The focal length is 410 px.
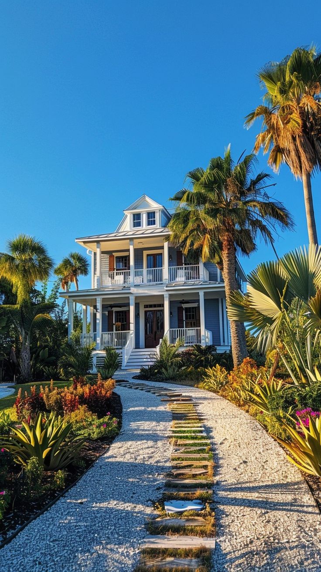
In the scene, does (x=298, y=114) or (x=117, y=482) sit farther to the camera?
(x=298, y=114)

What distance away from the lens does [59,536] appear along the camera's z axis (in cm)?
391

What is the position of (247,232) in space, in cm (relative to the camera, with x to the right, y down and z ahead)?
(324, -201, 1544)

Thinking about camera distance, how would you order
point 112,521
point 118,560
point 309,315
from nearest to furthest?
point 118,560
point 112,521
point 309,315

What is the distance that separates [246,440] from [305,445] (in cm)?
236

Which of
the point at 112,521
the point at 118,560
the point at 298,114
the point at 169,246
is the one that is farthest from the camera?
the point at 169,246

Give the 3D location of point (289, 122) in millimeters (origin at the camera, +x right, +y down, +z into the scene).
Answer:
(3774, -4786, 12031)

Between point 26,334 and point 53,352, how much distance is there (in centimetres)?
259

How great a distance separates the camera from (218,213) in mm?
14492

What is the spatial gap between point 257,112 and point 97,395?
9.67m

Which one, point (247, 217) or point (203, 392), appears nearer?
point (203, 392)

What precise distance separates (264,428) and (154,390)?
18.5 ft

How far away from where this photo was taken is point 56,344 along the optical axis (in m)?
21.6

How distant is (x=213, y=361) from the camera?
1689 cm

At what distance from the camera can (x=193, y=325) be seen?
22.8 m

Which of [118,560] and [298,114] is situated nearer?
[118,560]

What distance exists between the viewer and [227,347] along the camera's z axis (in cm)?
2033

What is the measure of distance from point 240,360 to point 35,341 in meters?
11.2

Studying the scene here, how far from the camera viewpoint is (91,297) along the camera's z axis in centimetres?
2200

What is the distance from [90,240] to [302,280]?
662 inches

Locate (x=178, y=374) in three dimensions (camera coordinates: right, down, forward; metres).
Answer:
(0.69, 3.47, 16.06)

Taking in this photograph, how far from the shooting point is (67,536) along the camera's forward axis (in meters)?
3.92

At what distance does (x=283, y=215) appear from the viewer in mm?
15070
